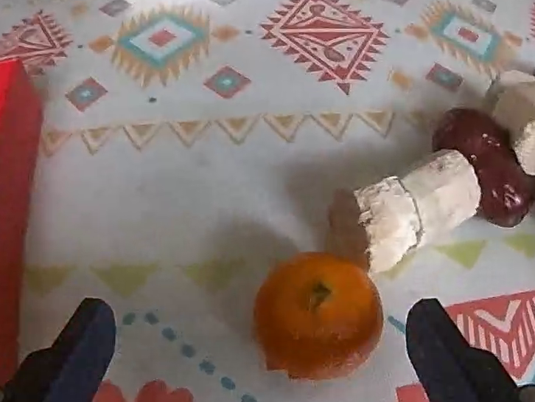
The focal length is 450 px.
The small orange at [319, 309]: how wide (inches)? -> I'd estimate 1.3 inches.
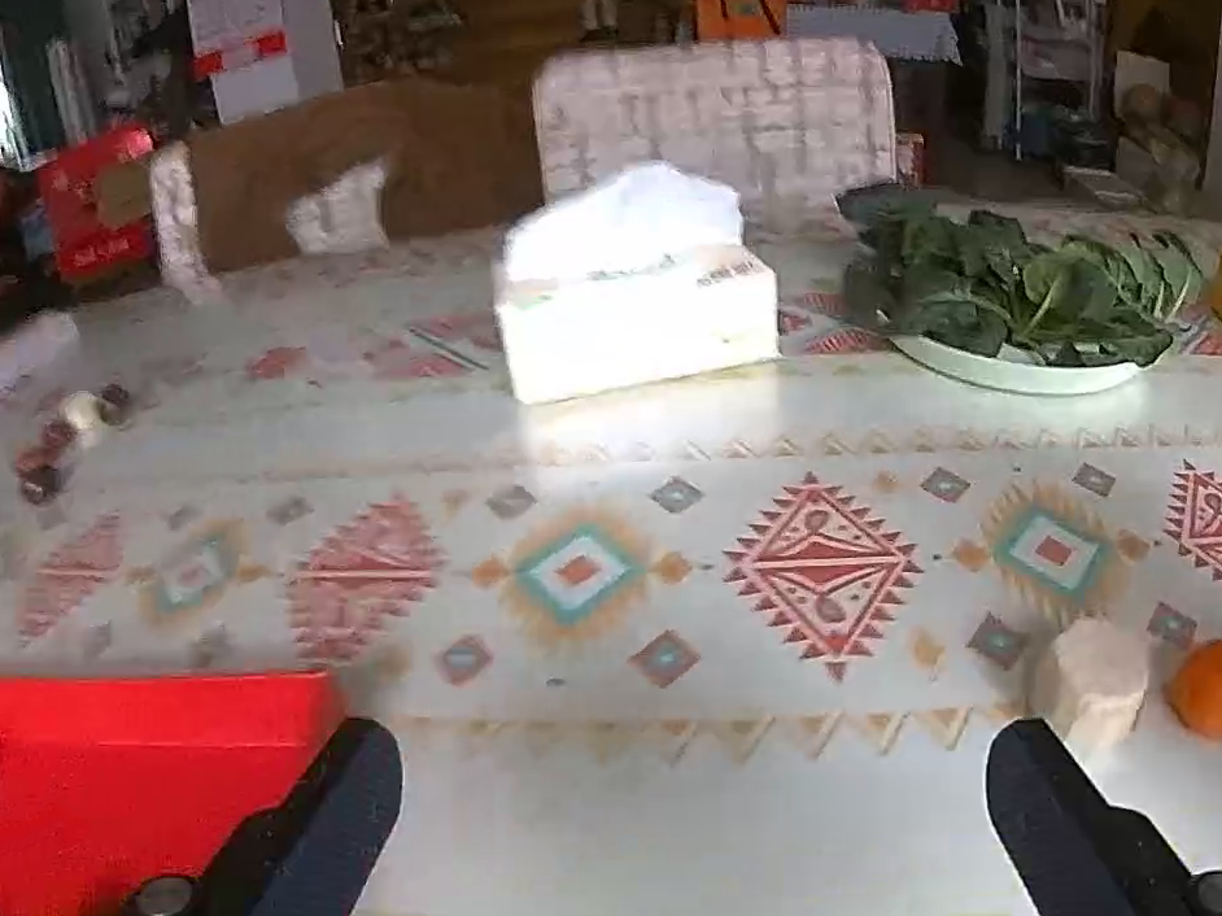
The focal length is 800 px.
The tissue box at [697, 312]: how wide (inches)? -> I'd estimate 2.2 inches.
